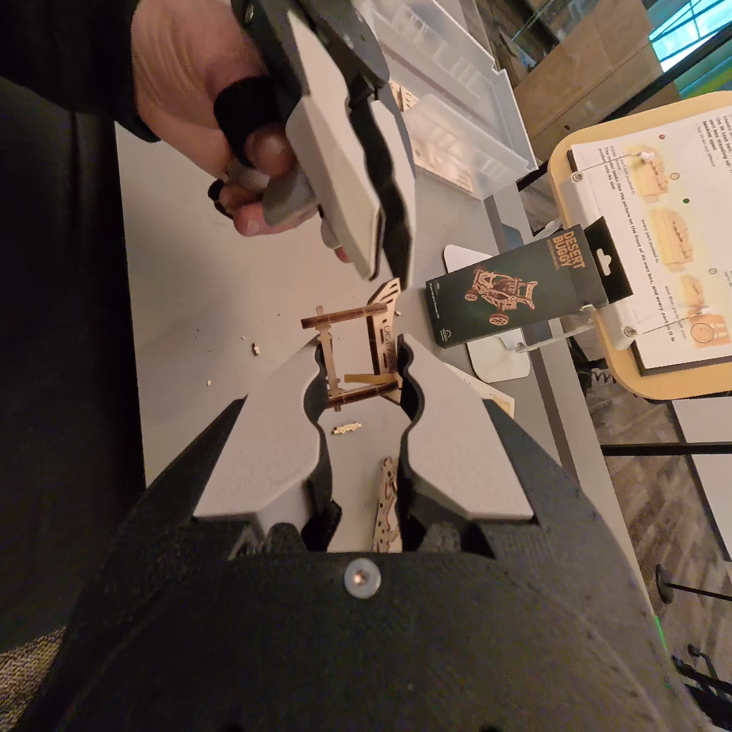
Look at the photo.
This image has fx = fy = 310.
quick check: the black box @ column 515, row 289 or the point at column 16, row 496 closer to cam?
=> The point at column 16, row 496.
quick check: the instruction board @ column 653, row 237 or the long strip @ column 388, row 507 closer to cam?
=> The long strip.
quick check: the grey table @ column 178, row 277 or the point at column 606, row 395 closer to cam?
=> The grey table @ column 178, row 277.
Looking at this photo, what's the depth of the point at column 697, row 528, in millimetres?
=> 3122 mm.
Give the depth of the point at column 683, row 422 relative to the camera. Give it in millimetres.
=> 3421 mm.
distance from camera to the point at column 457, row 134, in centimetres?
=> 43 cm.
